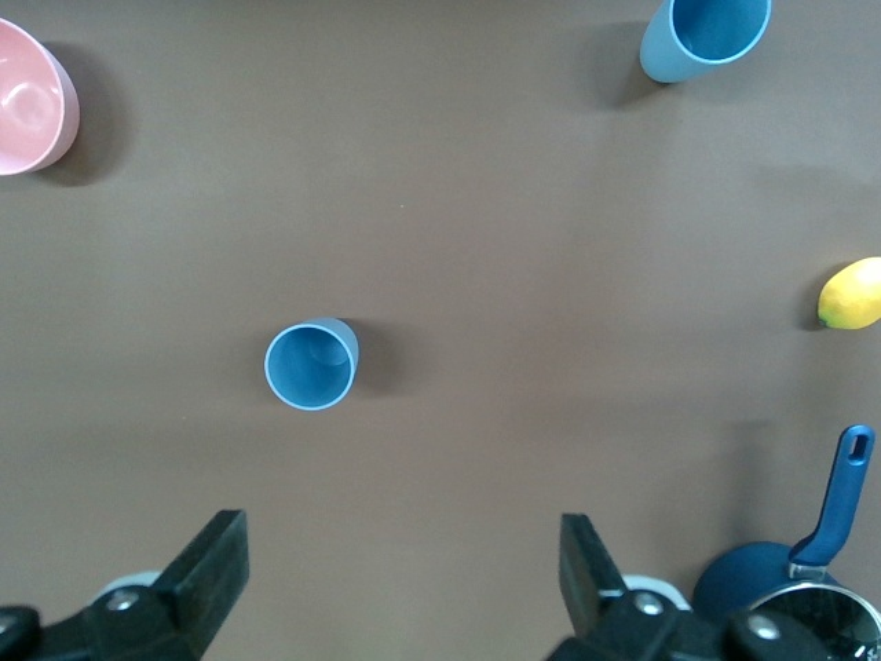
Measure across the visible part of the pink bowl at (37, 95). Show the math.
True size ≈ 10.8 cm
Opposite edges: (39, 44), (39, 168)
Size in pixels = 168 - 44 = 124 px
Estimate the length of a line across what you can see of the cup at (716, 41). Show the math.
True size ≈ 10.1 cm
Opposite edges: (642, 41), (757, 41)
Size in pixels = 757 - 642 = 115 px
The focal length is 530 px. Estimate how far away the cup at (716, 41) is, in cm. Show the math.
Distance from the camera = focal length * true size / size in pixels = 530 * 10.1 / 115 = 46.5 cm
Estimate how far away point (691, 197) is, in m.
0.54
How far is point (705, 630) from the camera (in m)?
0.10
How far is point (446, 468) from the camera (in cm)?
59.6
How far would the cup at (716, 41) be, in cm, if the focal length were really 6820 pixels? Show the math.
Distance from the camera = focal length * true size / size in pixels = 6820 * 10.1 / 115 = 599.0 cm
